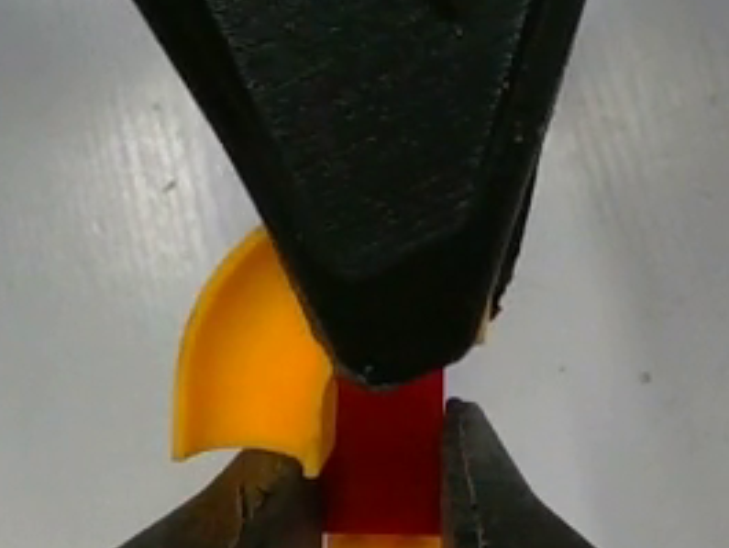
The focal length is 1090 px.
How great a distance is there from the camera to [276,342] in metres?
0.128

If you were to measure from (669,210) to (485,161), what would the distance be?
0.692 feet

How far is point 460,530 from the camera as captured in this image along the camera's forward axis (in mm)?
97

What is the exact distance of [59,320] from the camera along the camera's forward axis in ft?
1.018

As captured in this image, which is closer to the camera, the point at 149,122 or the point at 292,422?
the point at 292,422

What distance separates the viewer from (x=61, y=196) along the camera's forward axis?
310 millimetres

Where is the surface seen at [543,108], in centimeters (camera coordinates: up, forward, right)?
(1.5, 9.6, 1.6)

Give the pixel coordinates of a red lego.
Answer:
(389, 452)

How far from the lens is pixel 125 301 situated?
0.308 meters

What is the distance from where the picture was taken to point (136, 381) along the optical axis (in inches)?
12.13

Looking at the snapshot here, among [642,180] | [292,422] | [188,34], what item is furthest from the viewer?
[642,180]

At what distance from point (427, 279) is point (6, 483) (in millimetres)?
246

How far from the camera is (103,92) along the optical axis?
30.9 cm

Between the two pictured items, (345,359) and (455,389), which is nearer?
(345,359)

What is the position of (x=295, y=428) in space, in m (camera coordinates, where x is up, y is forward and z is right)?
(-0.018, 0.126, -0.008)

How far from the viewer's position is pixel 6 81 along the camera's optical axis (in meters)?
0.312

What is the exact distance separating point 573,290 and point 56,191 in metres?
0.148
